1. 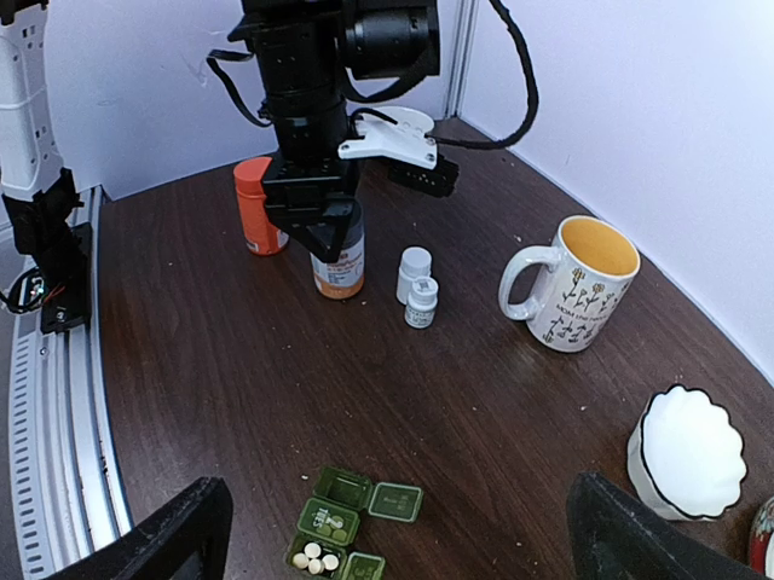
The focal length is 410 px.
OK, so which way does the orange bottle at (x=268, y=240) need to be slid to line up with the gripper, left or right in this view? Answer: Right.
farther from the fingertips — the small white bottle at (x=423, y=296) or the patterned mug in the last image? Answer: The patterned mug.
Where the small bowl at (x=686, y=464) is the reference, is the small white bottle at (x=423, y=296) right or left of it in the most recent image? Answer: Left.
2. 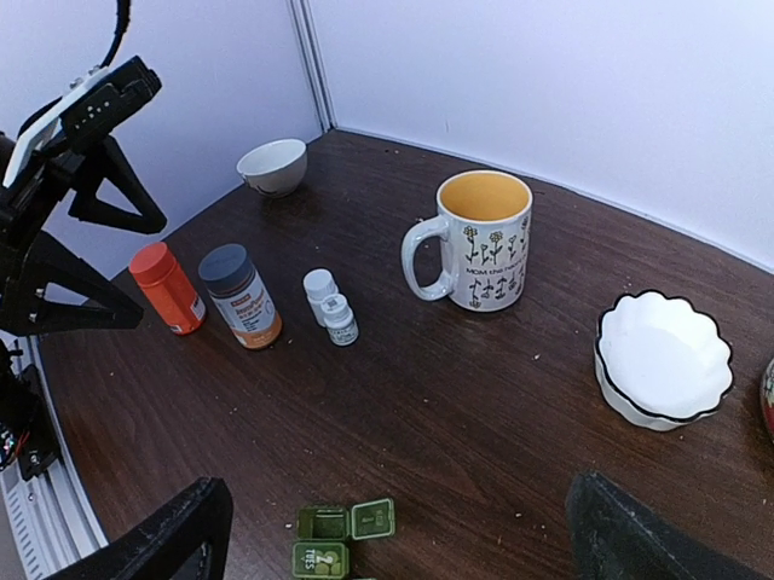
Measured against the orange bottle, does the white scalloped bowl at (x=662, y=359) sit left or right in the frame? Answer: Right.
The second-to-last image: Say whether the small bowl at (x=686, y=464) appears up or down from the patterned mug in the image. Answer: Down.
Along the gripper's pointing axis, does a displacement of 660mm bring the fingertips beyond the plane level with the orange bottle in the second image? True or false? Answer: True.
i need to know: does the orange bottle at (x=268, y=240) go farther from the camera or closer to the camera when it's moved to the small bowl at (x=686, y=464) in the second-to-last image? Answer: Closer.
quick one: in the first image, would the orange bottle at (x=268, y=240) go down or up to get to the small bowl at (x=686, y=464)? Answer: Down.
